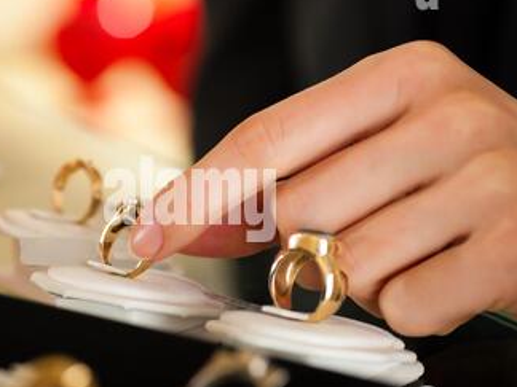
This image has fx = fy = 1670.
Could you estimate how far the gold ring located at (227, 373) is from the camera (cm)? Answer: Roughly 38.3 centimeters.
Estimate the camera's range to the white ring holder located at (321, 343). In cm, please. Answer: Roughly 43.6 centimeters.
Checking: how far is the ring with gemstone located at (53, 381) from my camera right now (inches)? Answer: Roughly 14.1 inches.
